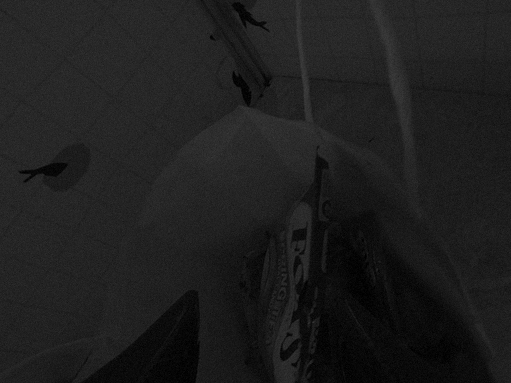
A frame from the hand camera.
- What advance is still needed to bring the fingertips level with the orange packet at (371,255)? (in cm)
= 11.2
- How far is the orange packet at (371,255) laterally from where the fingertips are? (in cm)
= right: 7.8
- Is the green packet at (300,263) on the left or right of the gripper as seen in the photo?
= right
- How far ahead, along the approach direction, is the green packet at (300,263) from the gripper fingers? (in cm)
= 6.9
